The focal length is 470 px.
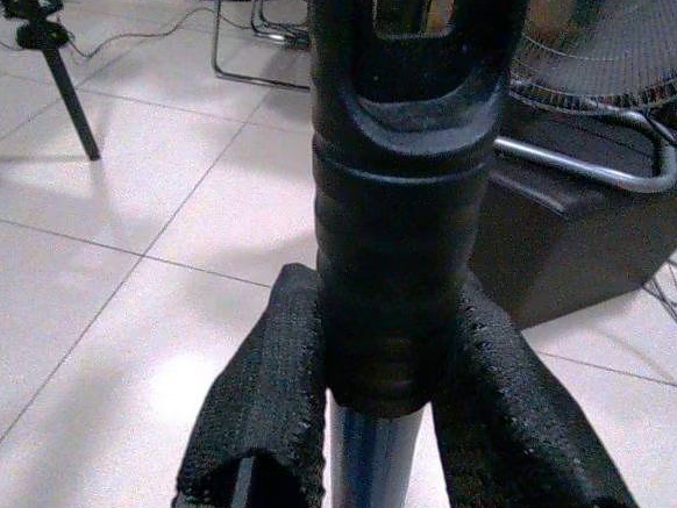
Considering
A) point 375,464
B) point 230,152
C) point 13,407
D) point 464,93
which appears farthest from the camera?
point 230,152

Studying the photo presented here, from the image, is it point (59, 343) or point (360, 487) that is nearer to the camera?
point (360, 487)

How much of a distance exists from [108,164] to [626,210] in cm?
104.6

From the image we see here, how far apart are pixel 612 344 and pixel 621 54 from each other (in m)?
0.50

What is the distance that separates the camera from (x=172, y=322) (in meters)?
0.81

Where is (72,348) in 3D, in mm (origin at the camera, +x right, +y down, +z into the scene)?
(-437, 155, 773)

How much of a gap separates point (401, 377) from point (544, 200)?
0.63 m

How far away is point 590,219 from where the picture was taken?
638 millimetres

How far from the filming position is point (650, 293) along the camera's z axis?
91.5cm

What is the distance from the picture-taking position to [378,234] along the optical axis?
2.40 inches

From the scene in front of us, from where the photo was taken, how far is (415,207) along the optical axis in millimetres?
59

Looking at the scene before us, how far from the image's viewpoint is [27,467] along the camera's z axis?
2.125 ft

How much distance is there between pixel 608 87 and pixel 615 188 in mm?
141

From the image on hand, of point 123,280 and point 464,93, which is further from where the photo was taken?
point 123,280

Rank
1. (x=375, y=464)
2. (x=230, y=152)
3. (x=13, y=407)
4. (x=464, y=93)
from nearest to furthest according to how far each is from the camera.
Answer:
(x=464, y=93)
(x=375, y=464)
(x=13, y=407)
(x=230, y=152)

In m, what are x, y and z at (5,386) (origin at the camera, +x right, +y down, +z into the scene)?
(-0.511, 0.203, 0.723)

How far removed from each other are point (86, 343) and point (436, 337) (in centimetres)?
83.8

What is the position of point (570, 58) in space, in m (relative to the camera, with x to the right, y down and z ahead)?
(0.318, -0.268, 0.628)

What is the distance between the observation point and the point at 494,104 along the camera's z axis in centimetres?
6.0

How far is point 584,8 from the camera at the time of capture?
578 mm

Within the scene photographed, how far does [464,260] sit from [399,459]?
5.8 centimetres

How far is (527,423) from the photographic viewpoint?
2.26 inches
